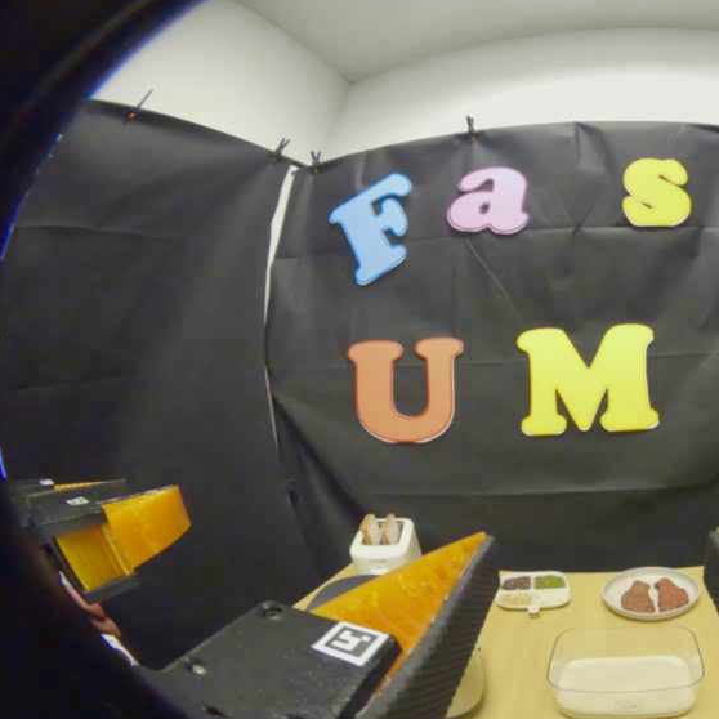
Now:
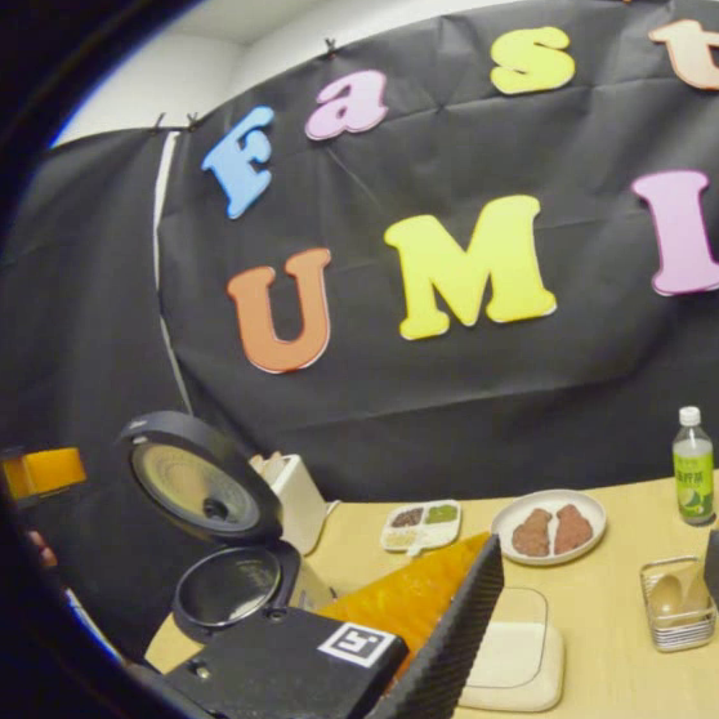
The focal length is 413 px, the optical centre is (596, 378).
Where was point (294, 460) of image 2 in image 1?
[407, 524]
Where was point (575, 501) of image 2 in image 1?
[670, 576]
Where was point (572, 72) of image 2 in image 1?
[688, 211]
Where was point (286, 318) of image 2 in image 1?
[409, 395]
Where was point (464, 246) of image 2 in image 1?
[587, 362]
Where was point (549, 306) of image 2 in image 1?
[653, 421]
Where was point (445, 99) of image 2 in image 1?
[581, 220]
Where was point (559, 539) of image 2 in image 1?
[661, 602]
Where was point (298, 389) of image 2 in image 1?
[408, 460]
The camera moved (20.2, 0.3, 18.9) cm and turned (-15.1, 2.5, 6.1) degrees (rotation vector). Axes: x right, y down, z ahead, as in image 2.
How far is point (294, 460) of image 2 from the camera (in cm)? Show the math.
Match in image 1: (407, 524)
Lens distortion: too large to triangulate
Depth by eye ≈ 68.0 cm
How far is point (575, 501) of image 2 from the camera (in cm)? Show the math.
Match in image 1: (670, 576)
Lens distortion: too large to triangulate
Depth by eye ≈ 72.9 cm
